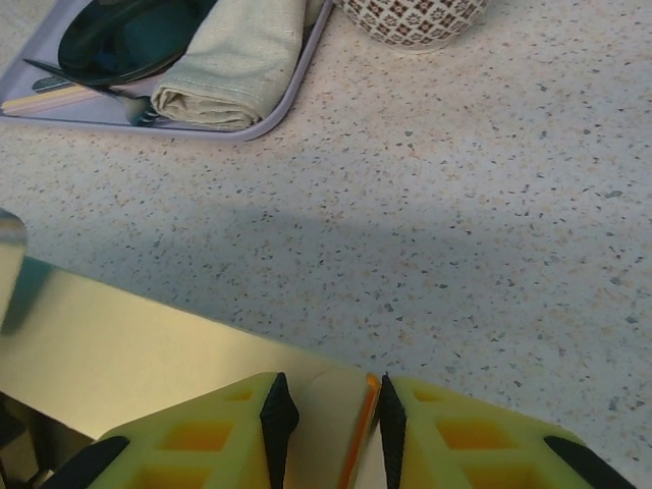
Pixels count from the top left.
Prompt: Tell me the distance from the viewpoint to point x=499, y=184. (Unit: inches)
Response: ~8.2 inches

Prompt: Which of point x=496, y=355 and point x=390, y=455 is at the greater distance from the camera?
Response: point x=496, y=355

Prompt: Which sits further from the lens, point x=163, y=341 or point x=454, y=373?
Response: point x=454, y=373

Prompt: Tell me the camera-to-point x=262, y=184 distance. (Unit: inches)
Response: ~9.8 inches

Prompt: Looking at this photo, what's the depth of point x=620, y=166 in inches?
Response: ~7.6 inches

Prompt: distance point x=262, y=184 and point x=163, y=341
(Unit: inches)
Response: ~6.0 inches

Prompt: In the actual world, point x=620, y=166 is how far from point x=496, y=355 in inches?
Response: ~4.4 inches

